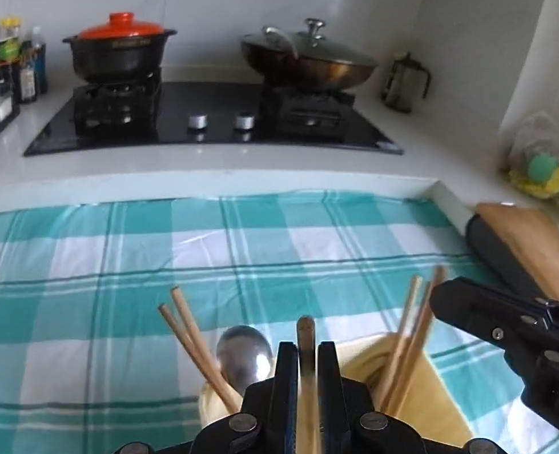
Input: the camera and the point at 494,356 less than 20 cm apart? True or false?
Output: false
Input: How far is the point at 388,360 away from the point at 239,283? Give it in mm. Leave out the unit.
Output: 231
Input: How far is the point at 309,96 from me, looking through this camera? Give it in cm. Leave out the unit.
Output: 74.4
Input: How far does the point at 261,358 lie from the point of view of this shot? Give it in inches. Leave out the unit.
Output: 8.1
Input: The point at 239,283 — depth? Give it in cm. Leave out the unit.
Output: 42.2
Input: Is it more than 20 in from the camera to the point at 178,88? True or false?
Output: true
